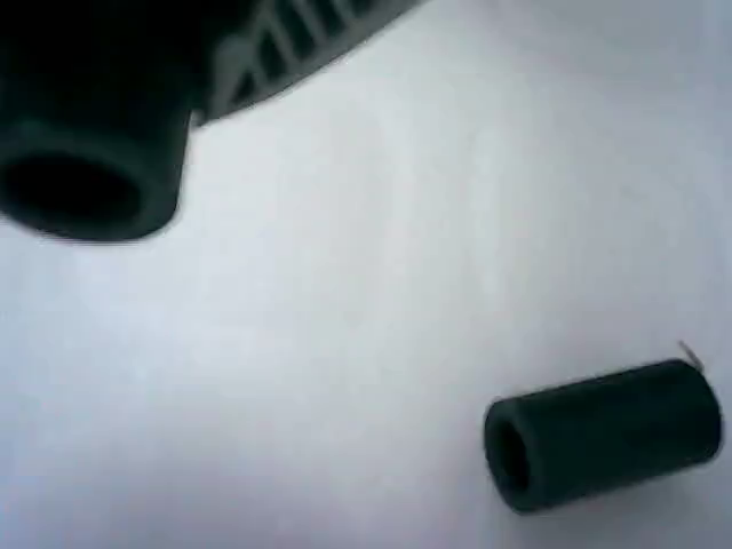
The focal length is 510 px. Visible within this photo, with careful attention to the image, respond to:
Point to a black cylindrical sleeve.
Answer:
[86, 150]

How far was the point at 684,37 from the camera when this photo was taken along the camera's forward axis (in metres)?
0.17

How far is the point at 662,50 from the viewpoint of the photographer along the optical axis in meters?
0.17

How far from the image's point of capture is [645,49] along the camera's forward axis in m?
0.17
